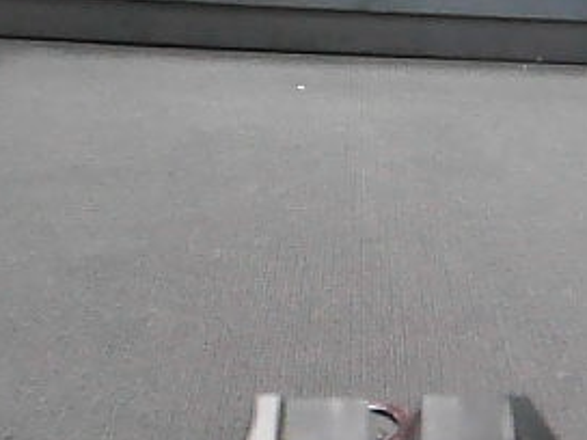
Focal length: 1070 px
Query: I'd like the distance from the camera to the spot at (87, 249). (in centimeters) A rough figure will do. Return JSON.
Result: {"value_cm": 59}
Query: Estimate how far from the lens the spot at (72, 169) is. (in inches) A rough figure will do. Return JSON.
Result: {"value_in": 28}
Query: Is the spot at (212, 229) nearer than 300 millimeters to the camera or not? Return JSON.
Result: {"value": false}
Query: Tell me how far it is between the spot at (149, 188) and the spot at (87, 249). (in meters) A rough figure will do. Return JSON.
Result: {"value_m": 0.09}
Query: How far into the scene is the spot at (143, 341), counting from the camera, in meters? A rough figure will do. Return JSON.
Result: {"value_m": 0.50}
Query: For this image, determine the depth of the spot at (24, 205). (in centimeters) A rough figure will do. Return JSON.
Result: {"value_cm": 65}
